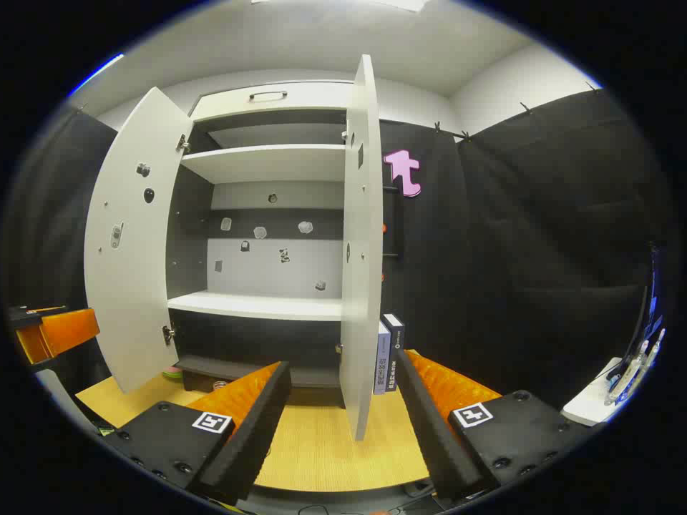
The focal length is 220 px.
(1) Point column 375, row 159 is how far from the camera?
Solution: Roughly 0.244m from the viewpoint.
(2) Point column 441, row 360 is how far from the camera?
Solution: Roughly 0.916m from the viewpoint.
(3) Point column 505, row 197 is how far from the camera?
Solution: Roughly 0.712m from the viewpoint.
(4) The upright boxes at pixel column 384, row 355 is how far from the camera?
Solution: Roughly 0.525m from the viewpoint.
(5) Point column 375, row 403 is how far from the camera?
Solution: Roughly 0.465m from the viewpoint.
(6) Point column 468, row 254 is how far from the camera?
Solution: Roughly 0.914m from the viewpoint.
(7) For my depth test, please say which of point column 330, row 240 and point column 293, row 146 is the farther object.
Solution: The farther one is point column 330, row 240.
(8) The upright boxes at pixel column 384, row 355 to point column 330, row 240, how far?
Solution: Roughly 0.468m in a straight line.
